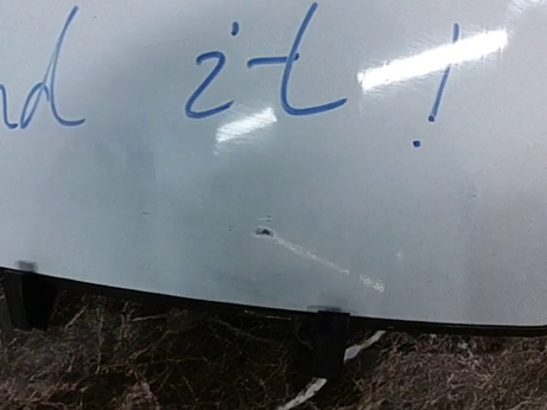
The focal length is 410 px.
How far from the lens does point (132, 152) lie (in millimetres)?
149

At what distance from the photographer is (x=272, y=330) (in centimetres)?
18.8

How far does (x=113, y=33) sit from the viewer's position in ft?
0.441

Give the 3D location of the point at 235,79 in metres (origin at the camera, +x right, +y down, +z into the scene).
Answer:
(-0.013, -0.043, 0.136)

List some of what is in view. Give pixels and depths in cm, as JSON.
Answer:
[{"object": "whiteboard", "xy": [253, 133], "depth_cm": 14.2}]

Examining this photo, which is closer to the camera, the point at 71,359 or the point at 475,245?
the point at 475,245

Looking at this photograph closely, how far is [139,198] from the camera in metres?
0.155

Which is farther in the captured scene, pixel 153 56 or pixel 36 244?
pixel 36 244

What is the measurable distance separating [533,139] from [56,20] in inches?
7.37

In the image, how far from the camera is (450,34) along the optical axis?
0.122 meters

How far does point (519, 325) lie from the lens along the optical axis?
0.508 ft

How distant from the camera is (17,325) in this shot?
7.16 inches

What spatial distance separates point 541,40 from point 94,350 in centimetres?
23.8

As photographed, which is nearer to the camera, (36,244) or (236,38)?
(236,38)

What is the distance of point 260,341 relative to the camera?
0.608ft

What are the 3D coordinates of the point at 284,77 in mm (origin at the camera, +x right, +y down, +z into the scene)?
(4, -43, 134)

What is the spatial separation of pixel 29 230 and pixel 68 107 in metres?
0.065

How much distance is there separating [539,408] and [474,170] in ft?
0.455
